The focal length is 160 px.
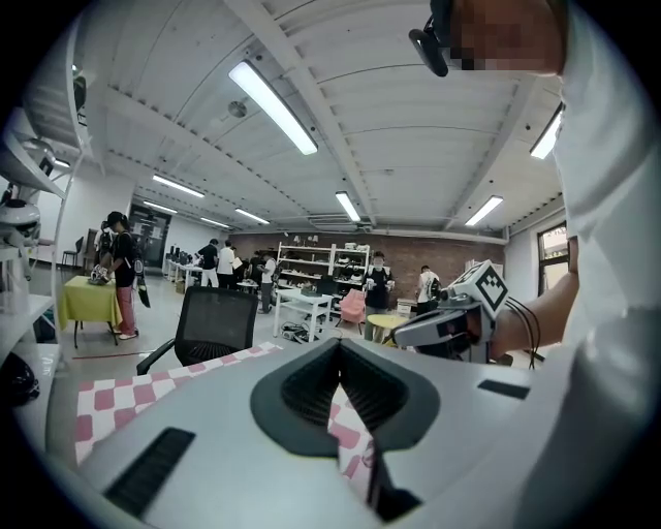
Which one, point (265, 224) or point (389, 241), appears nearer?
point (389, 241)

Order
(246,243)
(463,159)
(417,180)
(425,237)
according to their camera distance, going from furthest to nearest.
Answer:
(246,243) > (425,237) > (417,180) > (463,159)

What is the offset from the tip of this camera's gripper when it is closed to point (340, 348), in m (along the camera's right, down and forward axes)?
(-0.002, 0.007, -0.008)

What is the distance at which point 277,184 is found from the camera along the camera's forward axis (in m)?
3.116

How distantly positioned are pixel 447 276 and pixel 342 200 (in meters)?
3.394

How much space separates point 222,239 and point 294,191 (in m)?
4.287

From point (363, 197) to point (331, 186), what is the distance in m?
0.705

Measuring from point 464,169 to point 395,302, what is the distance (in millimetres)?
3422

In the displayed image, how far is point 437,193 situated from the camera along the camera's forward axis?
2.516 metres

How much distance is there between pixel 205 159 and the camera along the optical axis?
2100mm

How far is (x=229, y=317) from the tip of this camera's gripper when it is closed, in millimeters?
985

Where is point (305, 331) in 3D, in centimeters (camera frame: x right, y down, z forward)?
(-46.6, 117.1, 255.2)

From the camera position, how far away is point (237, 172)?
2595 millimetres

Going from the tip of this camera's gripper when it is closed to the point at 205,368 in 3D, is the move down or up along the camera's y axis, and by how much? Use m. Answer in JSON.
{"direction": "down", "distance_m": 0.327}

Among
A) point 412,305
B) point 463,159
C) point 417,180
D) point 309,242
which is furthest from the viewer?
point 309,242

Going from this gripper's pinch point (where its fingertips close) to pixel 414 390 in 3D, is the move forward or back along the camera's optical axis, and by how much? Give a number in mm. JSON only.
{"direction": "back", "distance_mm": 58}

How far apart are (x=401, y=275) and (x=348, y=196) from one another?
2.638 m

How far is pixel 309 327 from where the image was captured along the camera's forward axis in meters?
2.991

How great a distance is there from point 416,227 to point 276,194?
12.740ft

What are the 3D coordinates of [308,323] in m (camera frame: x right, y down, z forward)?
(-0.510, 1.291, 3.187)

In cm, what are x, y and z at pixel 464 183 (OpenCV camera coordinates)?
(222.0, -135.2, 198.4)

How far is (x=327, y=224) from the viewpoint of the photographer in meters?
4.599

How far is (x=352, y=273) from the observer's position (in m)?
4.258

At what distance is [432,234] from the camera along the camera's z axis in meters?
3.680

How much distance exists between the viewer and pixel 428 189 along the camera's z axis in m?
2.480

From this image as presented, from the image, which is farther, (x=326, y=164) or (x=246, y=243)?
(x=246, y=243)

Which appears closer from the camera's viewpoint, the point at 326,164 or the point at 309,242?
the point at 326,164
